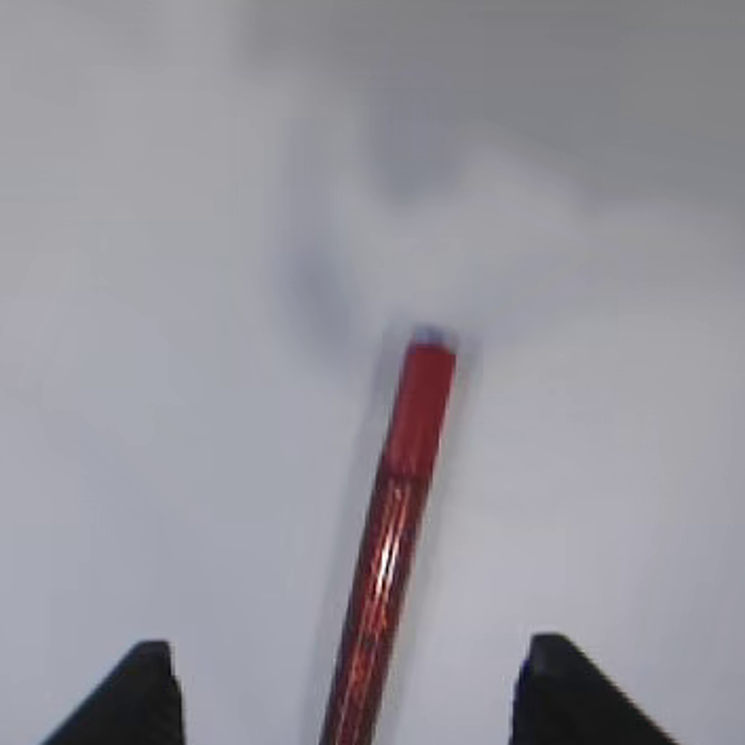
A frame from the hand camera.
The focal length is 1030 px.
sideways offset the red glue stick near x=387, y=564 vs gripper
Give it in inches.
right by 0.5 in
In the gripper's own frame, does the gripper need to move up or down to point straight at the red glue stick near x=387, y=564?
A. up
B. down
B.
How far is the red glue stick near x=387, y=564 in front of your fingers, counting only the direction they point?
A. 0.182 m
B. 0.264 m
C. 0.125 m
C.
